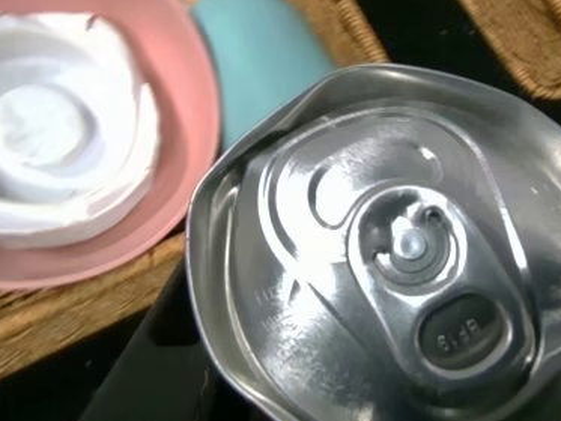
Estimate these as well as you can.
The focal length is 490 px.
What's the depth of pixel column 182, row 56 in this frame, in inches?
~9.2 inches
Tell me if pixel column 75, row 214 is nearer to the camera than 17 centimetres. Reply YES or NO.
NO
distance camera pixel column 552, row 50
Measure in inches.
~10.6 inches
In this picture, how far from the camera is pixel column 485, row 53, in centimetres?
~31.4 centimetres
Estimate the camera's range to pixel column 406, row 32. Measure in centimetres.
~32.2 centimetres
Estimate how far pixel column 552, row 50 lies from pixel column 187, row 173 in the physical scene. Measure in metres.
~0.221 metres
